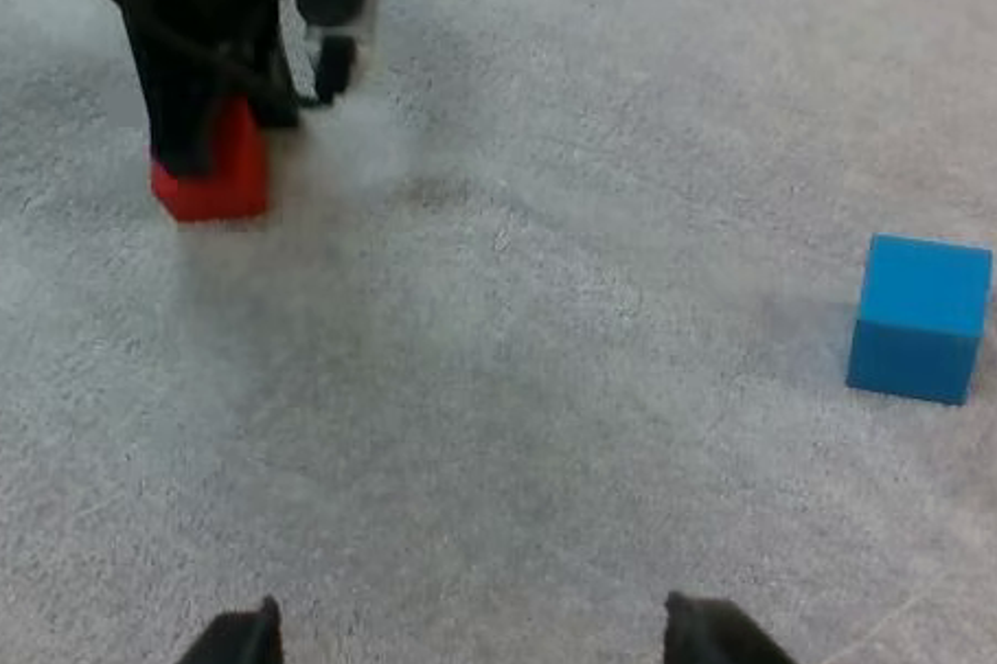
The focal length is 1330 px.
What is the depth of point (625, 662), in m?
0.43
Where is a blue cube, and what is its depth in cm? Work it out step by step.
Position in the image: (921, 323)
Edge pixels: (908, 396), (933, 243)
Apparent size = √((933 − 908)² + (396 − 243)²) = 155 px
Real size ≈ 5.4 cm
Distance from the camera = focal length × real size / apparent size = 1330 × 5.4 / 155 = 46.3 cm
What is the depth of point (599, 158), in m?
0.56
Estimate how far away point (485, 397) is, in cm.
49.9
